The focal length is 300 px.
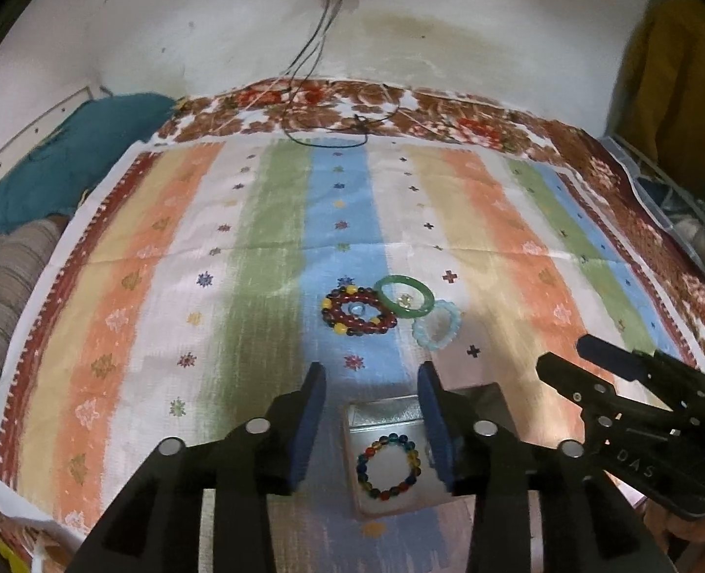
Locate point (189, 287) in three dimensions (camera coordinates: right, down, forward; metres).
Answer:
(-0.215, 0.000, 0.355)

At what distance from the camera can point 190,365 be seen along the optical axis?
287 millimetres

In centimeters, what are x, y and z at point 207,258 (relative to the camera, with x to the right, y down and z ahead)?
(-20.7, -4.0, 39.2)

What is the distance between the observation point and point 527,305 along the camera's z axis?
383 mm

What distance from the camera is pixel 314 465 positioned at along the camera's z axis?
0.772ft

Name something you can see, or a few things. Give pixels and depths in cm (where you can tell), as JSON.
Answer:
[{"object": "multicoloured bead bracelet", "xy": [364, 473]}, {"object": "light blue bracelet", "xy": [422, 337]}, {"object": "open metal tin", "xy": [385, 410], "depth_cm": 23.6}, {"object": "black cable", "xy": [328, 147]}, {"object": "teal pillow", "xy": [72, 155]}, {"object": "striped bolster", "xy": [9, 278]}]

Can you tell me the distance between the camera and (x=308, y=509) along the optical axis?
205mm

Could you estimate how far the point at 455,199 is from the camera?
21.27 inches

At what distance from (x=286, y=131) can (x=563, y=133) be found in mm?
986

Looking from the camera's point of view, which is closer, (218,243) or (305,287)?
(305,287)

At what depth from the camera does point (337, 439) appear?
0.26 metres

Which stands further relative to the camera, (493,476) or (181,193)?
(181,193)

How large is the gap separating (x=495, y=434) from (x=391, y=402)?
0.17 meters

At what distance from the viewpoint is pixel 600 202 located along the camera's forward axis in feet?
2.26

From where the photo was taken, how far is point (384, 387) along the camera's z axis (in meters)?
0.30

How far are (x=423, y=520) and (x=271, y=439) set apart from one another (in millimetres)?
220

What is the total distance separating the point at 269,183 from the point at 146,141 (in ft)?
1.65

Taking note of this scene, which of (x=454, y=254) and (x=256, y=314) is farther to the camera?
(x=454, y=254)
